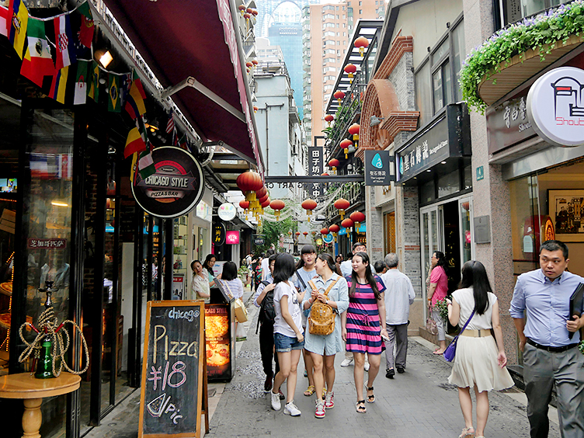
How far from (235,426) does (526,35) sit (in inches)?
229

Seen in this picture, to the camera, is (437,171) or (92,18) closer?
(92,18)

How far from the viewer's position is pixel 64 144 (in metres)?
4.66

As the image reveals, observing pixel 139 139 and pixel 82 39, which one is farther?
pixel 139 139

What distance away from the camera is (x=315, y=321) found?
5.51 m

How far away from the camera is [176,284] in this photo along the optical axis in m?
10.5

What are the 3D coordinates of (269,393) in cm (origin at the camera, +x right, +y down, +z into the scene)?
(-33, 258, 653)

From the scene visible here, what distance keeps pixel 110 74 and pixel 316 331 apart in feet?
12.3

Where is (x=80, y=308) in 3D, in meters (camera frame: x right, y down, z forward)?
(-2.22, 0.94, 4.62)

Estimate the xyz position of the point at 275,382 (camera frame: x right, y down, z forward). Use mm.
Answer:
(-219, 2140, 5765)

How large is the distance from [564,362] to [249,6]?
1624cm

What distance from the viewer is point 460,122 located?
827 centimetres

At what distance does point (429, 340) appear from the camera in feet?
34.0

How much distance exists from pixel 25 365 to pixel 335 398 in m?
3.98

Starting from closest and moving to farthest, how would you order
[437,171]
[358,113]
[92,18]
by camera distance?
[92,18] < [437,171] < [358,113]

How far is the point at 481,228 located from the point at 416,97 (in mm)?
5713

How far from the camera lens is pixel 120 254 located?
6.71 meters

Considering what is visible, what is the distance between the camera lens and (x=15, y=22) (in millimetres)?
2753

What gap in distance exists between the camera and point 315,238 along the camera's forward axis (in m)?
47.4

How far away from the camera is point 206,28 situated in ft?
12.6

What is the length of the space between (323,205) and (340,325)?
24.4 meters

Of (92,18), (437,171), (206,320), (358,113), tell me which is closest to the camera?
(92,18)

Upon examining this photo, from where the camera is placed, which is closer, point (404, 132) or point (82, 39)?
point (82, 39)
